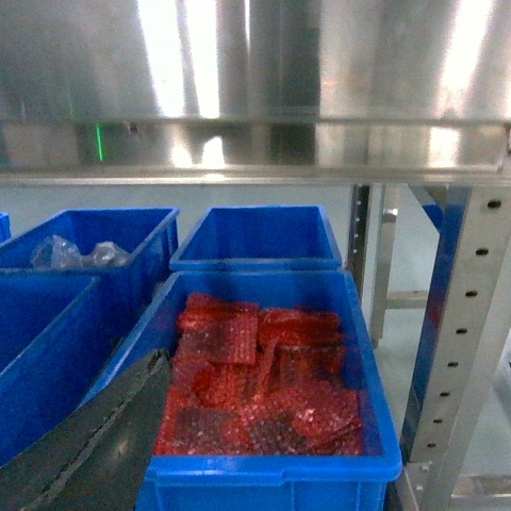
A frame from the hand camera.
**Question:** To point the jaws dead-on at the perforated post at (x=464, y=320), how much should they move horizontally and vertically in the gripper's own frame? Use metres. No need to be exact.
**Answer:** 0.16 metres right; 0.21 metres down.

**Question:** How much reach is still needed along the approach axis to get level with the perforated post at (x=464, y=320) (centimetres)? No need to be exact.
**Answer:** 28 centimetres.

